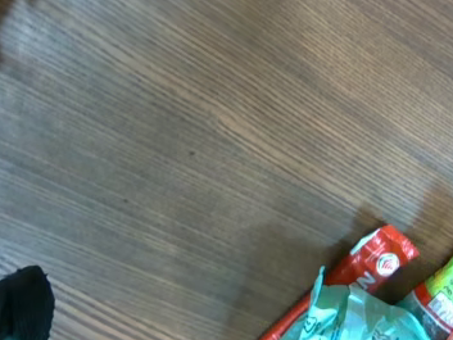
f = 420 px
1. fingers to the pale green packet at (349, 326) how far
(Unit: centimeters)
14.3
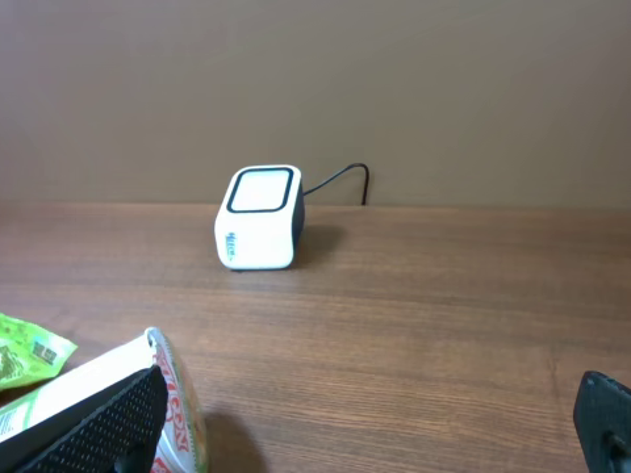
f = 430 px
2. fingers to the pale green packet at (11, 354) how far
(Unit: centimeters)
37.2
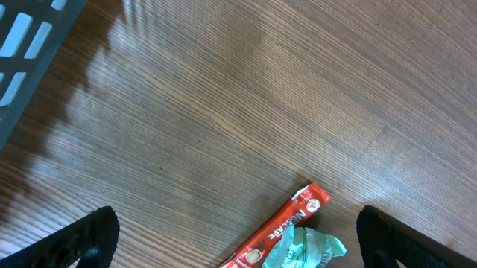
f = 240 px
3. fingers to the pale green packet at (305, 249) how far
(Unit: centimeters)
16.1
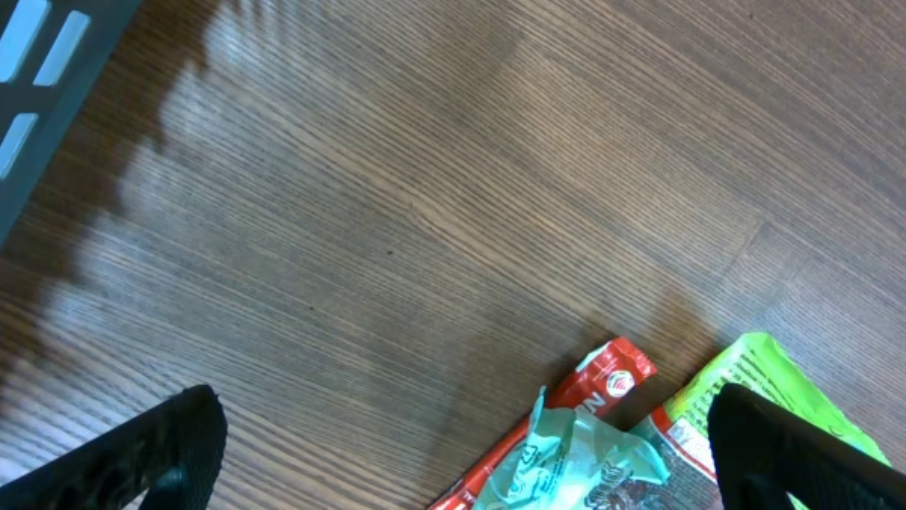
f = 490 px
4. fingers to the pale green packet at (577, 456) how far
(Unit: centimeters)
14.4
